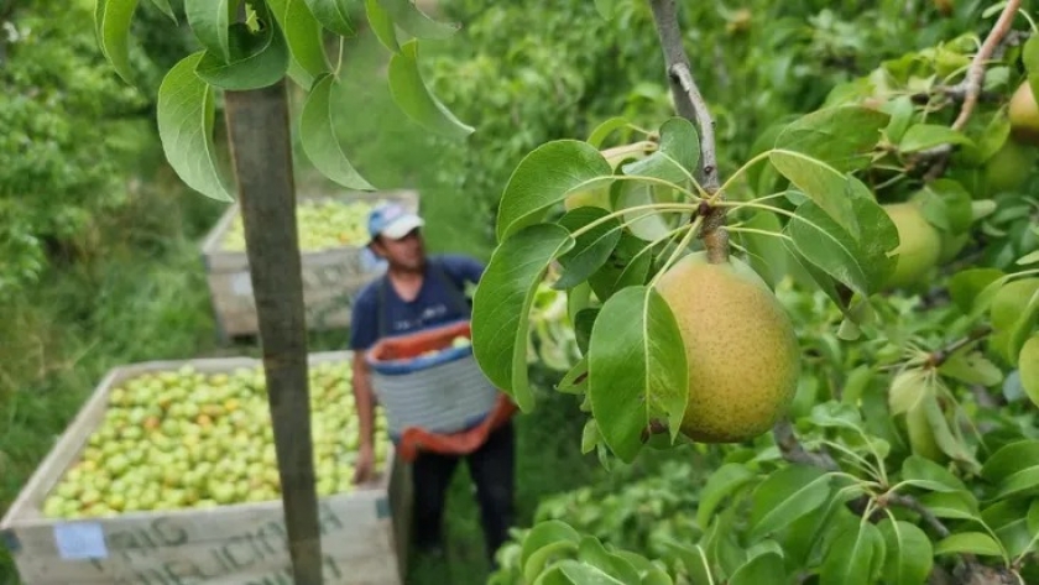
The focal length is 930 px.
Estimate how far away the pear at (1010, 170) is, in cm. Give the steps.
Opposite edges: (984, 166), (1033, 166)
Real span ≈ 6.4 cm
Span in the image = 1033 - 984 = 49 px
Distance = focal length · real span / span in the image = 930 · 6.4 / 49 = 121.5 cm
